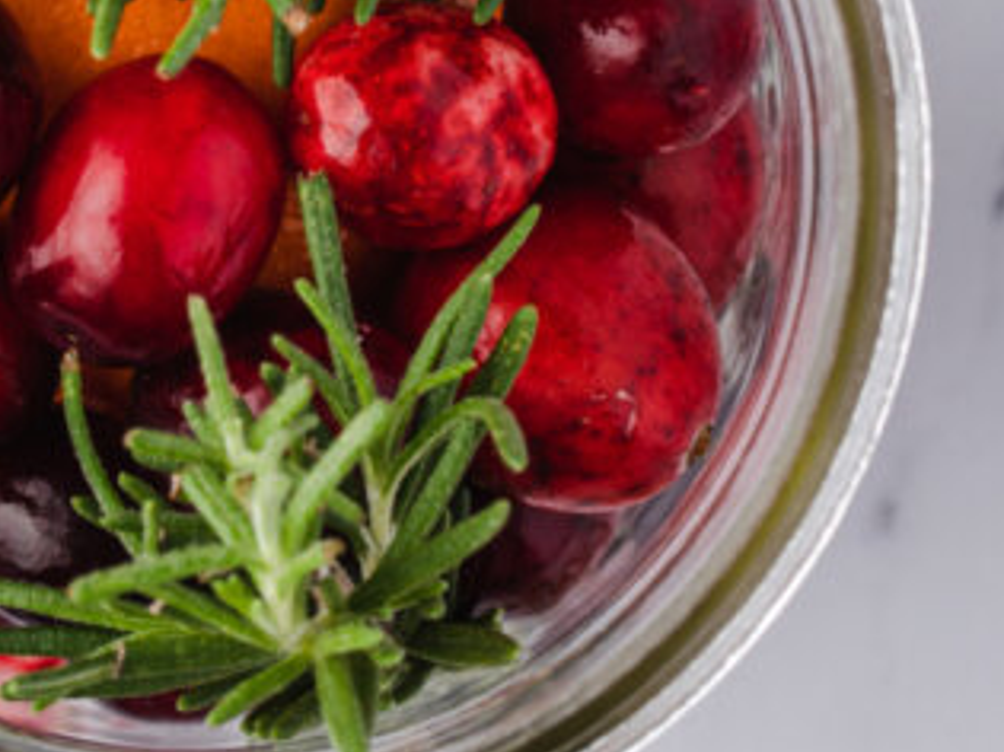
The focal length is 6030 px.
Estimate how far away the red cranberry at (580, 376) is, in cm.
39.1
